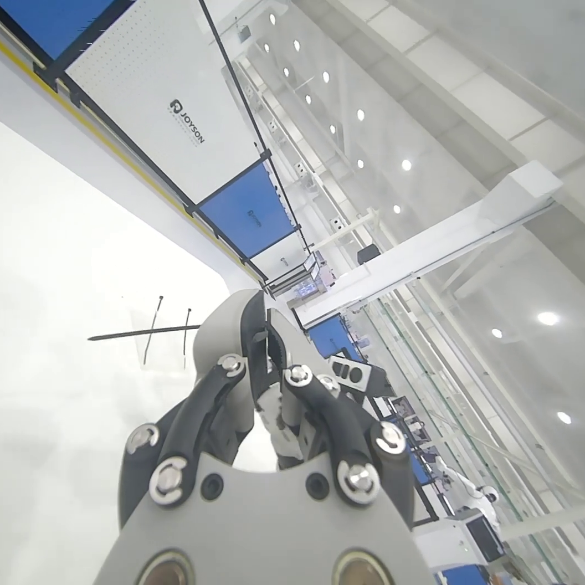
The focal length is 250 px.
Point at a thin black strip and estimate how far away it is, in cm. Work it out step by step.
Position in the image: (265, 155)
Opposite edges: (189, 212), (270, 151)
Span in the image = sqrt((270 - 189)**2 + (212 - 151)**2) = 101 px
True span ~ 93.9 cm
Distance from the camera = focal length * true span / span in the image = 250 * 93.9 / 101 = 232.4 cm
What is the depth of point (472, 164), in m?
2.645
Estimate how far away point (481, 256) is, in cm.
306.0
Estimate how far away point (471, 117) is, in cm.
233.3
